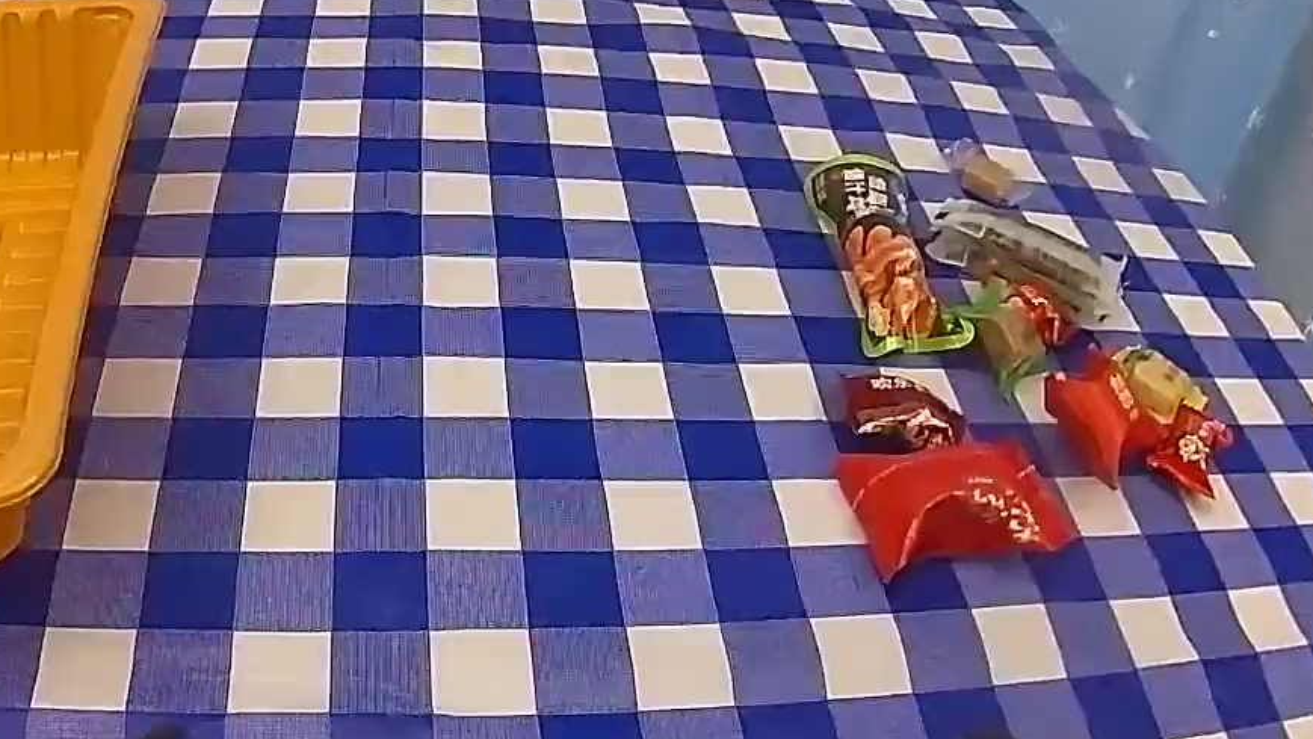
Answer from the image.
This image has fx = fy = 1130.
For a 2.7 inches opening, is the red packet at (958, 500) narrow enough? Yes
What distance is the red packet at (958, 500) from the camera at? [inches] 13.5 inches
